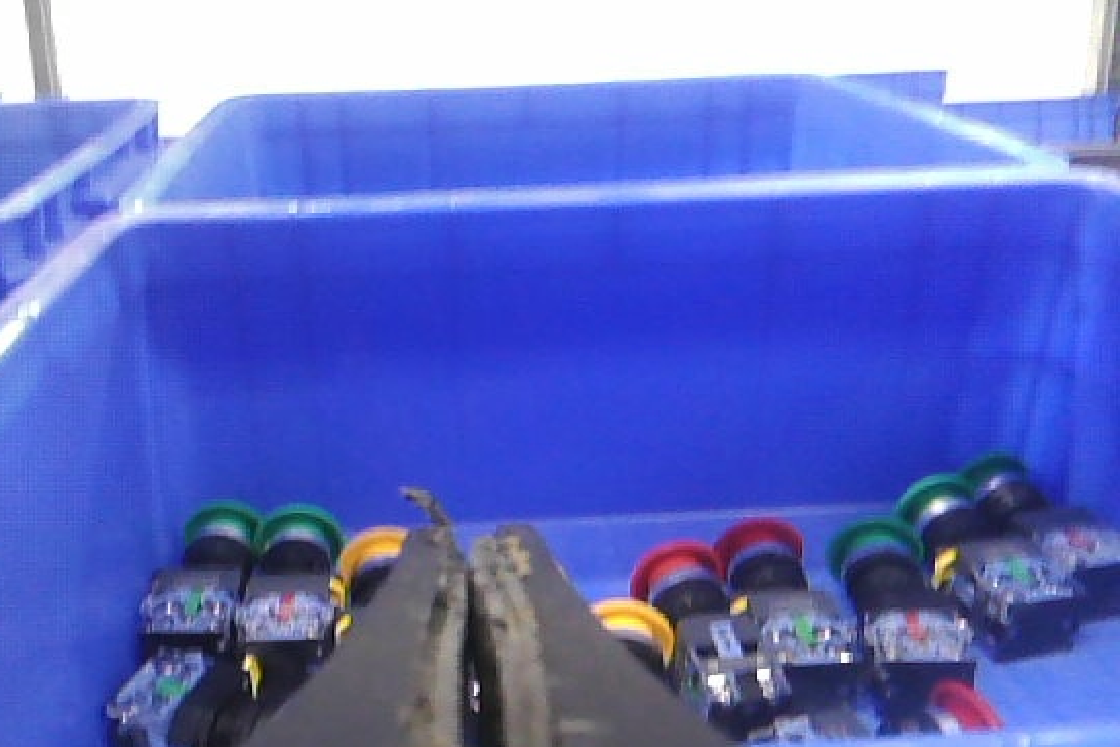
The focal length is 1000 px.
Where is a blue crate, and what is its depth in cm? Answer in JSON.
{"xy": [684, 128], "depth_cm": 74.2}
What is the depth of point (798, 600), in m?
0.386
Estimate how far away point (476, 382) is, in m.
0.448
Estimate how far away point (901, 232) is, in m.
0.432
